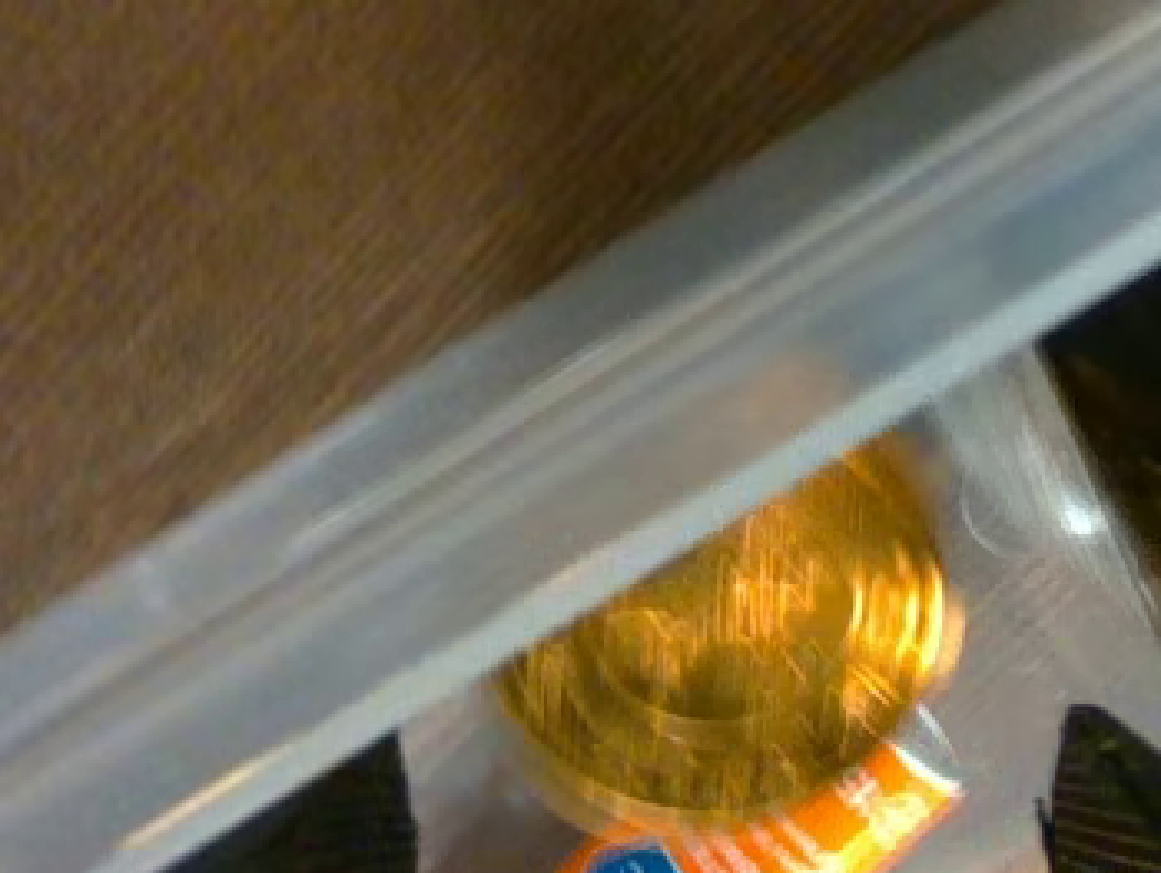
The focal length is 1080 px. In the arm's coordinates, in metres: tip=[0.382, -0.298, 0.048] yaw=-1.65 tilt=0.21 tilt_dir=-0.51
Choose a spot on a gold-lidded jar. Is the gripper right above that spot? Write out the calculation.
Gold-lidded jar: at (704, 702)
Going straight down, the gripper lands at: (703, 542)
Gap right in the image ≈ 0.000 m
Gap up in the image ≈ -0.022 m
Image right, in the arm's axes = (cos(yaw), sin(yaw)) = (cos(-1.65), sin(-1.65)) = (-0.079, -0.997)
Image up, in the arm's axes = (-sin(yaw), cos(yaw)) = (0.997, -0.079)
Move = gap right × image right + gap up × image up = 0.000 × (-0.079, -0.997) + (-0.022) × (0.997, -0.079) = (-0.022, 0.002) m
Target = tip + move = (0.382, -0.298) + (-0.022, 0.002) = (0.360, -0.296) m
Length of the move = √((-0.022)² + 0.002²) = 0.022 m
Lined up (within 0.02 m)? 0.022 ≥ 0.02, so no
